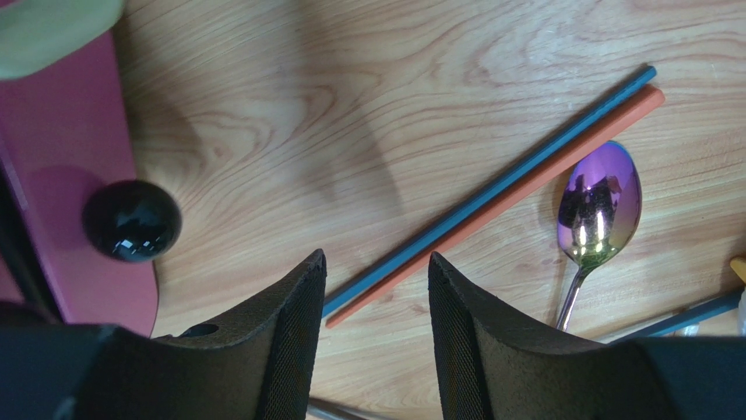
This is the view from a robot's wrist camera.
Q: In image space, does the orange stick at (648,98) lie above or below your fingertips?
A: Above.
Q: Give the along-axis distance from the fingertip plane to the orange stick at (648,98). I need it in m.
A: 0.041 m.
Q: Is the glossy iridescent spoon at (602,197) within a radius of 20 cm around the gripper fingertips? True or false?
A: True.
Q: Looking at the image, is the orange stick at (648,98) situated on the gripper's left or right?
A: Right.
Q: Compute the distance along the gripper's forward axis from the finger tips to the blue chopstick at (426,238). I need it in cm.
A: 2.5 cm.
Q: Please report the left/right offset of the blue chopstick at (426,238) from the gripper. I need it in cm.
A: 2.3 cm to the right.
